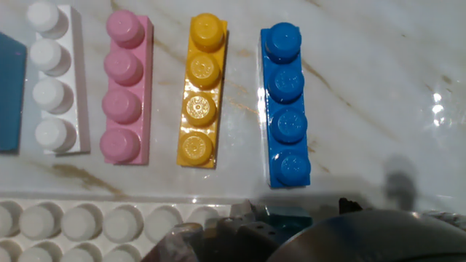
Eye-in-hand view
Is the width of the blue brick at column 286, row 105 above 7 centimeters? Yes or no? No
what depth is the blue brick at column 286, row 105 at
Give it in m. Roughly 0.257 meters
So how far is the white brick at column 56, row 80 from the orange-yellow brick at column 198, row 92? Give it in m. Roughly 0.112 meters
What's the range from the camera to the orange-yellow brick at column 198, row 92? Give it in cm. Roughly 27.4 centimeters
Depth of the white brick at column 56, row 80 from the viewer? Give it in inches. Roughly 10.3 inches
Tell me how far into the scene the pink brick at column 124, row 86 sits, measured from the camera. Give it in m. Roughly 0.276 meters
